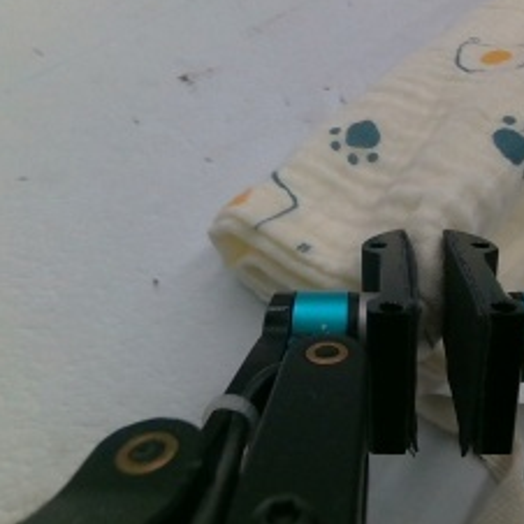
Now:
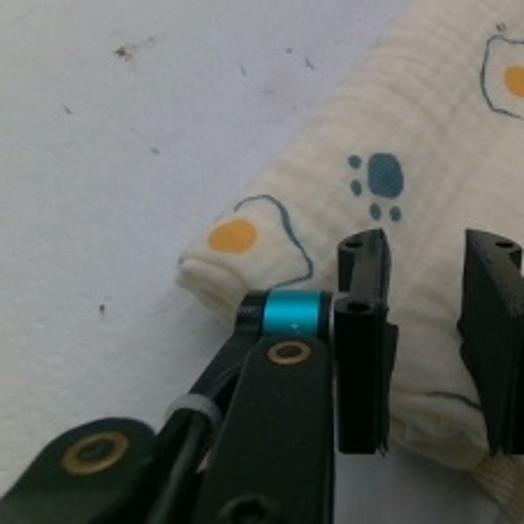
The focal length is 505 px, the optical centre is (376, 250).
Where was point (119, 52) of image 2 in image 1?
[182, 78]
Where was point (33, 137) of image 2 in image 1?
[105, 140]
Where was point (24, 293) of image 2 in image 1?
[90, 264]
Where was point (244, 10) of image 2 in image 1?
[290, 53]
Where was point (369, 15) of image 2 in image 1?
[396, 65]
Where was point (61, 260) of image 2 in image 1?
[123, 240]
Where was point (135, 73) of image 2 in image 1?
[195, 95]
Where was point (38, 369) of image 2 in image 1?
[98, 326]
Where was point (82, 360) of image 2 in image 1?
[136, 322]
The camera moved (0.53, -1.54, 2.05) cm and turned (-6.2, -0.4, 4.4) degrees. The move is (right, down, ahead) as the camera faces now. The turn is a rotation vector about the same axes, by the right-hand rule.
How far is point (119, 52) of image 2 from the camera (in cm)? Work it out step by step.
Match in image 1: (182, 78)
Lens distortion: small
With the camera's turn undone = (182, 78) rotated by (6.2, 0.4, -4.4) degrees = (163, 31)
Disparity in x = 163 - 119 = 44 px
Pixels from centre = 163 - 376 = -213 px
Depth = (focal length · move right - pixels from centre · move ahead) / disparity = (505 · 0.53 - (-213) · 2.05) / 44 = (267.65 - (-436.65)) / 44 = 704.3 / 44 = 16.0 cm
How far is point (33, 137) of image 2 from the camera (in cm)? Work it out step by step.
Match in image 1: (105, 140)
Lens distortion: small
With the camera's turn undone = (105, 140) rotated by (6.2, 0.4, -4.4) degrees = (92, 104)
Disparity in x = 92 - 33 = 59 px
Pixels from centre = 92 - 376 = -284 px
Depth = (focal length · move right - pixels from centre · move ahead) / disparity = (505 · 0.53 - (-284) · 2.05) / 59 = (267.65 - (-582.2)) / 59 = 849.85 / 59 = 14.4 cm
